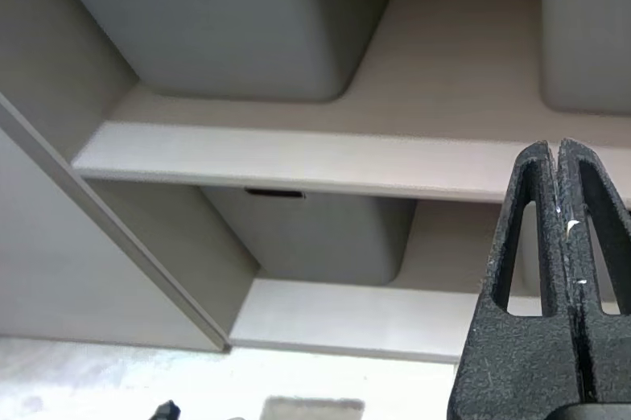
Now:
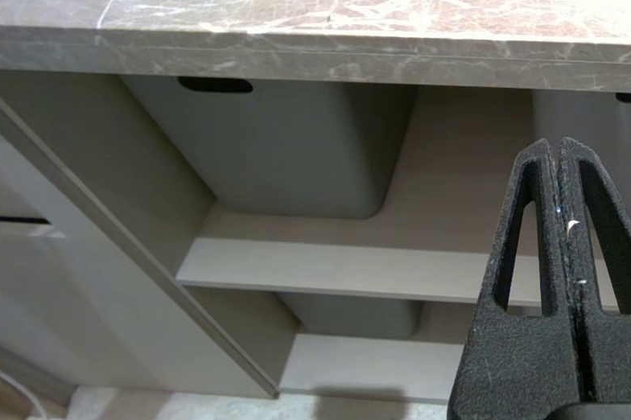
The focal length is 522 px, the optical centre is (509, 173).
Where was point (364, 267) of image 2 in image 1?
[321, 156]
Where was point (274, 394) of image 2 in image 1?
[224, 347]
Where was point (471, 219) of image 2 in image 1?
[460, 105]
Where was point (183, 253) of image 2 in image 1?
[86, 138]
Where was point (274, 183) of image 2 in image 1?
[204, 42]
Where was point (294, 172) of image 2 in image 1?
[228, 22]
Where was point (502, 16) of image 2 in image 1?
out of view
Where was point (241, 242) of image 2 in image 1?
[165, 128]
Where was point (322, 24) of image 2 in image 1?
out of view
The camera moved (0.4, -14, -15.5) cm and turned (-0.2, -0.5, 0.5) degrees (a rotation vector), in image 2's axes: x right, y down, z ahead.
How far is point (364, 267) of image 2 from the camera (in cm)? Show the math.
In image 1: (321, 156)
Lens distortion: small
Without the rotation = (321, 156) rotated by (0.2, 0.5, -0.5) degrees = (326, 156)
Parallax in y = 156 - 267 = -111 px
Pixels from centre = 156 - 173 = -17 px
Depth = (focal length · move down - pixels from centre · move ahead) / parallax = (522 · (-14) - (-17) · (-15.5)) / (-111) = (-7308 - 263.5) / (-111) = -7571.5 / (-111) = 68.2 cm
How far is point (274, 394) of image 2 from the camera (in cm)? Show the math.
In image 1: (224, 347)
Lens distortion: small
Without the rotation = (224, 347) rotated by (0.2, 0.5, -0.5) degrees = (232, 347)
Parallax in y = 347 - 394 = -47 px
Pixels from centre = 347 - 173 = 174 px
Depth = (focal length · move down - pixels from centre · move ahead) / parallax = (522 · (-14) - 174 · (-15.5)) / (-47) = (-7308 - (-2697)) / (-47) = -4611 / (-47) = 98.1 cm
